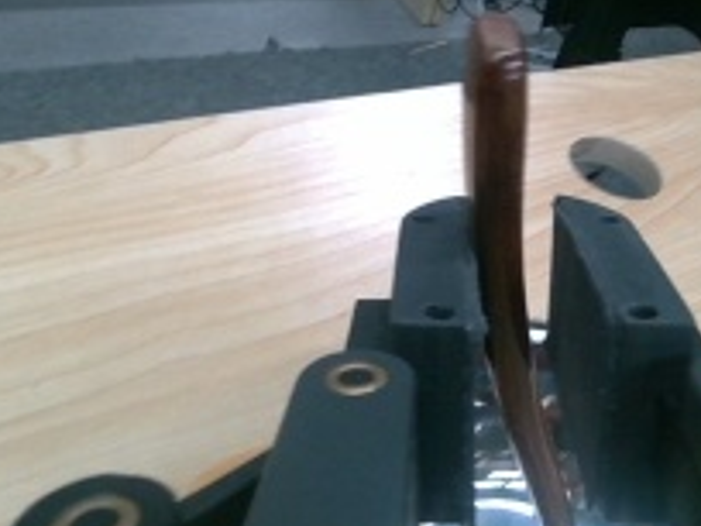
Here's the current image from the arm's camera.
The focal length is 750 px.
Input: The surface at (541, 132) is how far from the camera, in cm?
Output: 37.4 centimetres
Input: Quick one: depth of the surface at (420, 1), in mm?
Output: 1622 millimetres
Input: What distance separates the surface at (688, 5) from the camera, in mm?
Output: 1410 millimetres
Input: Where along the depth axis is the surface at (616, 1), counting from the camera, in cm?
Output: 133.6 centimetres
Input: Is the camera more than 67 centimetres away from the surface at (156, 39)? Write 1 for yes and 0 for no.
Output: 1
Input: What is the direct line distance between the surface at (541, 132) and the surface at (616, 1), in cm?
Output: 112.7 centimetres
